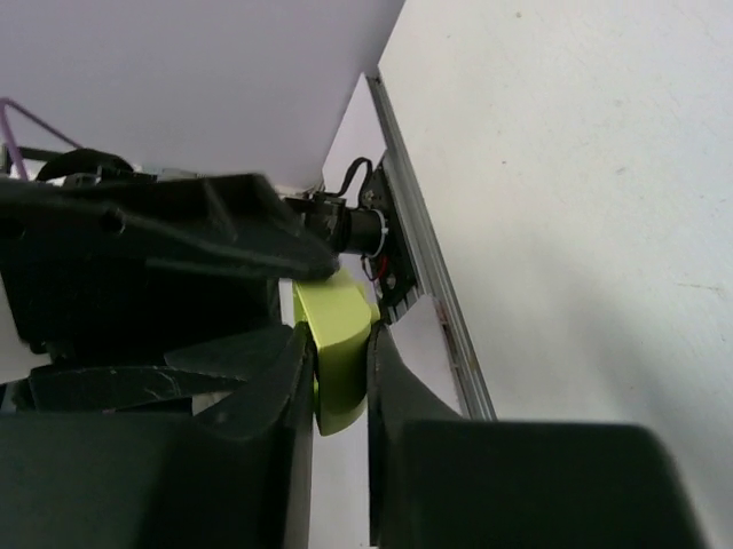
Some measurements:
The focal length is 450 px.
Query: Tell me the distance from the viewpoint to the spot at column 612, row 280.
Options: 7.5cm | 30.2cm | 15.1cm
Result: 30.2cm
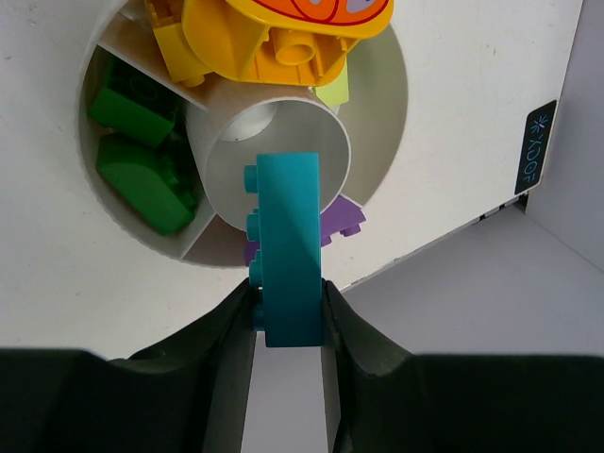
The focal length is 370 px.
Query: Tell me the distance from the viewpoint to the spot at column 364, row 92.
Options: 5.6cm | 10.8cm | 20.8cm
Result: 20.8cm
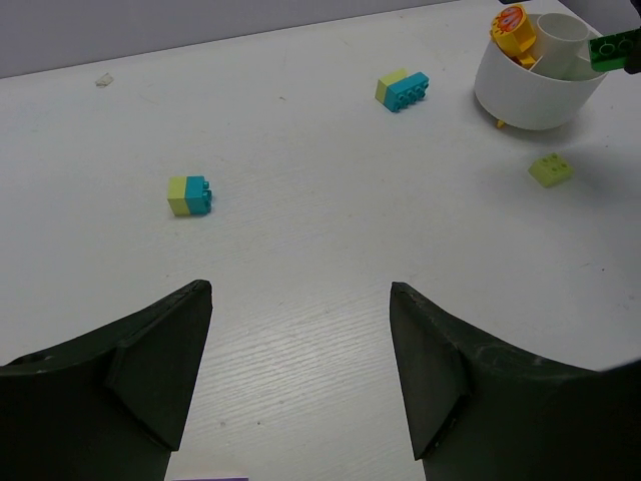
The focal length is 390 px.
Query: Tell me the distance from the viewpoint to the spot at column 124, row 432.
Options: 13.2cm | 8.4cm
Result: 8.4cm
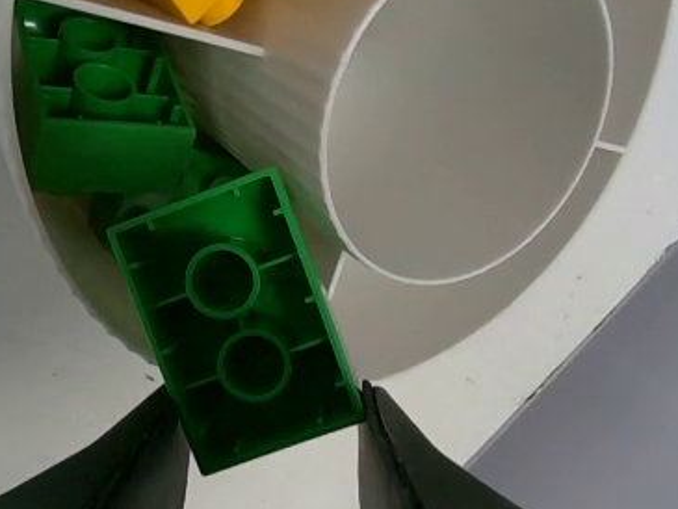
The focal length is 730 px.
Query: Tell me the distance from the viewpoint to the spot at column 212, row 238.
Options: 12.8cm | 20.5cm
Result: 12.8cm
